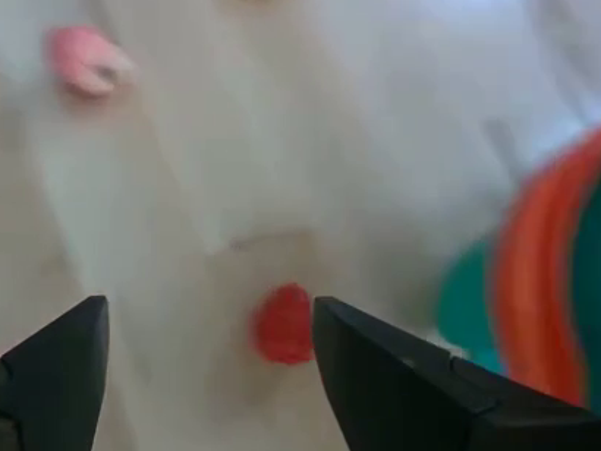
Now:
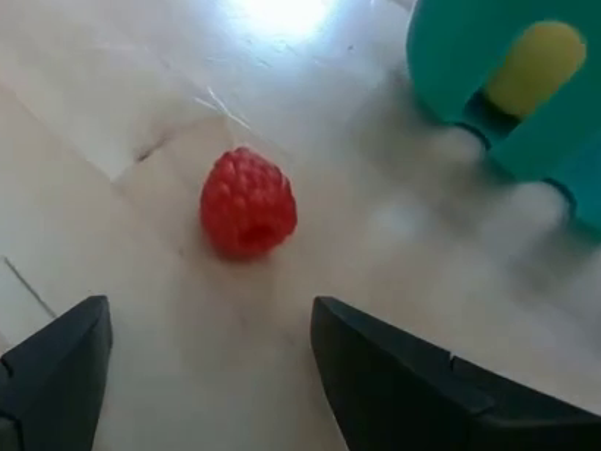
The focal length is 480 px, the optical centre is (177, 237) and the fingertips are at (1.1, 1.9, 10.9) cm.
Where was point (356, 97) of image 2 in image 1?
[415, 278]
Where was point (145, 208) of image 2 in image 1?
[222, 286]
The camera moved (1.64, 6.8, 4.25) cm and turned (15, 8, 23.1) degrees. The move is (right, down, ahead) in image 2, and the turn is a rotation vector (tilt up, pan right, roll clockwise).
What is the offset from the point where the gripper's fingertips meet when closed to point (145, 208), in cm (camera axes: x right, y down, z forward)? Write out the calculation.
Same point in image 1: (222, 286)
Lens distortion: small
Corrected for the turn = (222, 286) rotated by (-15, -8, -23.1) degrees = (199, 406)
Shift in y = 406 - 208 = 198 px
Pixels from centre = 406 - 237 = 169 px
Depth = (focal length * move down - pixels from centre * move ahead) / shift = (480 * 6.8 - 169 * 4.25) / 198 = (3264 - 718.25) / 198 = 2545.75 / 198 = 12.9 cm
Right of the camera = (x - centre x) * depth / focal length = (145 - 177) * 12.9 / 480 = -0.9 cm
Down from the camera = (y - centre y) * depth / focal length = (208 - 237) * 12.9 / 480 = -0.8 cm
From the fingertips = (right, down, depth) - fingertips = (-0.9, -0.8, 12.9) - (1.1, 1.9, 10.9) = (-2.0, -2.7, 2.0) cm
Would the fingertips close on that exact spot? no
